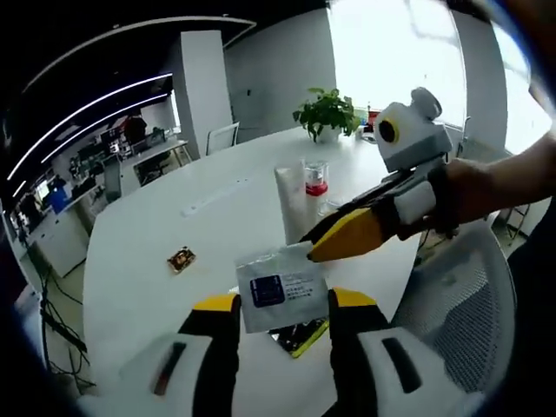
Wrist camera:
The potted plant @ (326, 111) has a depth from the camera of 33.8 in.
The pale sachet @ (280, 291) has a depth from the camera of 4.6 in.
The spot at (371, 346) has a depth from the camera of 1.8 in.
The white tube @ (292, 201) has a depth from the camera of 10.6 in.
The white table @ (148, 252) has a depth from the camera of 15.1 in.
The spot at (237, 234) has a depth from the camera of 16.4 in.
